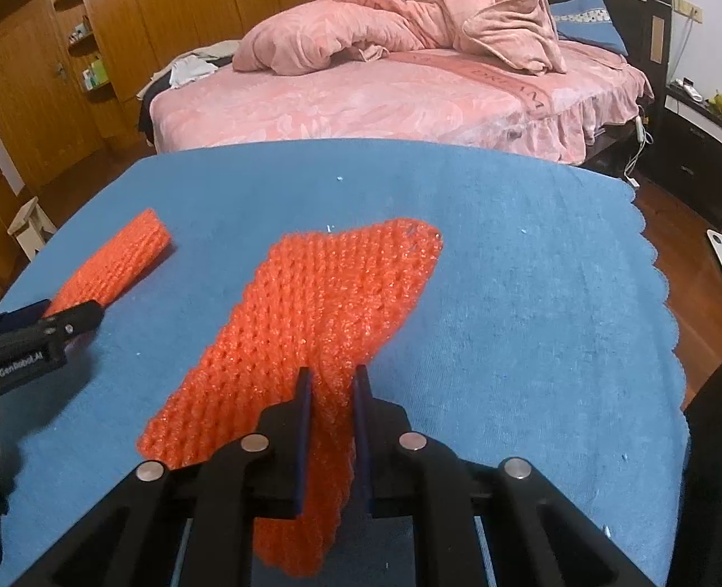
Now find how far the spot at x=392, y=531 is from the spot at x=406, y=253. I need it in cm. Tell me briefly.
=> The spot at x=392, y=531 lies at a distance from the spot at x=406, y=253 of about 11.4 cm.
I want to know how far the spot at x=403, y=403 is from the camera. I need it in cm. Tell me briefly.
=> Relative to the camera, the spot at x=403, y=403 sits at a depth of 13.9 cm.
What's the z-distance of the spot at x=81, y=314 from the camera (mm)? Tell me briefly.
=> The spot at x=81, y=314 has a depth from the camera of 160 mm.
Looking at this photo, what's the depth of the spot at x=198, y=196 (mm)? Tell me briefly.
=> The estimated depth of the spot at x=198, y=196 from the camera is 278 mm.
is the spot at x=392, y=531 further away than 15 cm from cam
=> Nope.
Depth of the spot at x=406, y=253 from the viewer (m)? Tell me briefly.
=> The distance from the camera to the spot at x=406, y=253 is 0.148 m.
